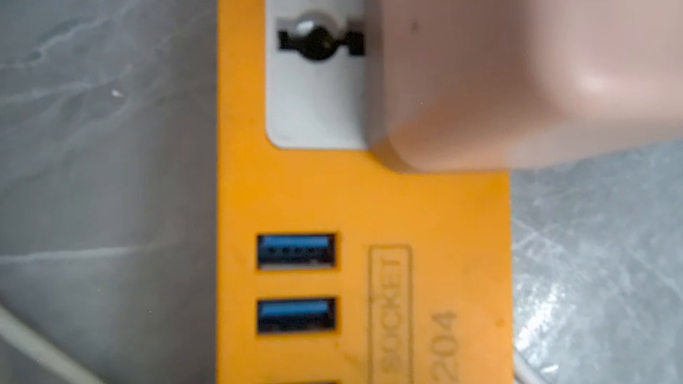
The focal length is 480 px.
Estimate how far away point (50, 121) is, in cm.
9.9
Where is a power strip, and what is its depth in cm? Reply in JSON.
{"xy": [365, 375], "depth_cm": 7.9}
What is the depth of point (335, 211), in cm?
7.9
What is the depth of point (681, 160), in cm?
12.1
